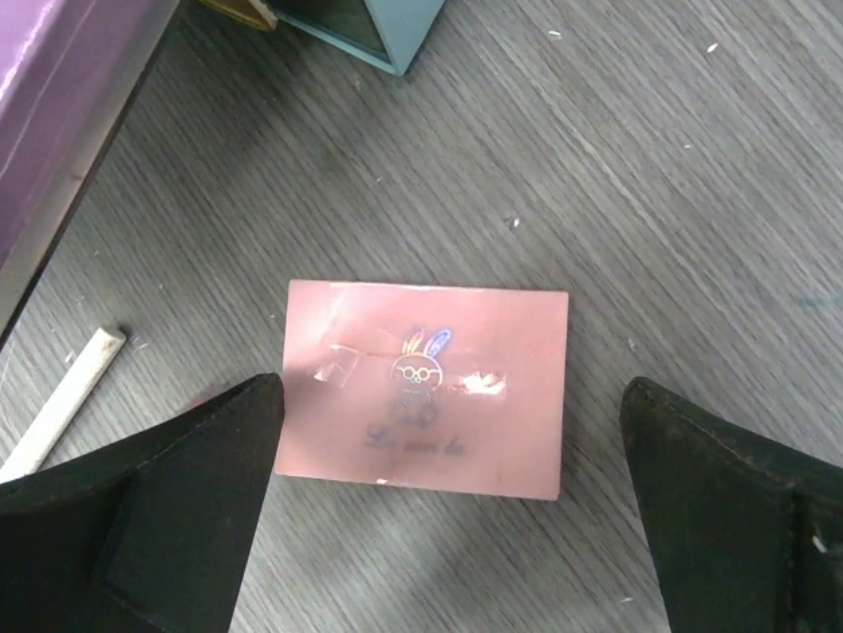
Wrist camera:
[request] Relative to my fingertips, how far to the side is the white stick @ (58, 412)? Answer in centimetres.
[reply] 11.3 cm left
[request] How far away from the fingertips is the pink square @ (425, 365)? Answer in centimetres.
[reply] About 0.8 cm
